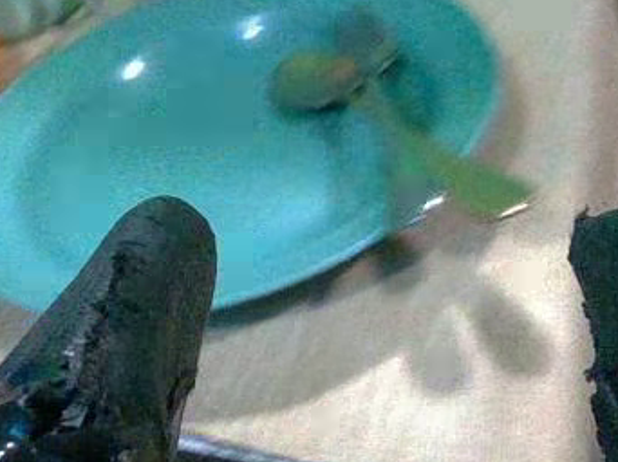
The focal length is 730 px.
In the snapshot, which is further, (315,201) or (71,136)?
(71,136)

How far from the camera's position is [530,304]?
0.223m

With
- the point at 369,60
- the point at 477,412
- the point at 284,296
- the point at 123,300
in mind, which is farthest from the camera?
the point at 369,60

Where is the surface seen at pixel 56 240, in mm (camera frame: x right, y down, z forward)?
(-95, 3, 280)

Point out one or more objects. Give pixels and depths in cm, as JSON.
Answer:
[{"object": "teal plate", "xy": [212, 130], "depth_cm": 32.5}]

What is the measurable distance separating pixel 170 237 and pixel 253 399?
5.45 inches

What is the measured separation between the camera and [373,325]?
0.748 ft

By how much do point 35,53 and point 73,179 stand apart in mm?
162

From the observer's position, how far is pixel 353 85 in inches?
12.20

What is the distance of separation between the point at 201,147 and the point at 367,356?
139mm

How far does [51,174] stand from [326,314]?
0.485 ft

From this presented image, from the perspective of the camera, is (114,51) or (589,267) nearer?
(589,267)

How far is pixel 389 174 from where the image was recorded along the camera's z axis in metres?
0.259

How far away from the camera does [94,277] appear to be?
77 mm

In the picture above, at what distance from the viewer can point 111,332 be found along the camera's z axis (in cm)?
7.0

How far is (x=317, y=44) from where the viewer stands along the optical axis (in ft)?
1.141

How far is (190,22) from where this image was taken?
0.380 m

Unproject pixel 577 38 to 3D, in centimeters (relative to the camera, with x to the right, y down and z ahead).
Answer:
(12.0, -8.6, 31.6)
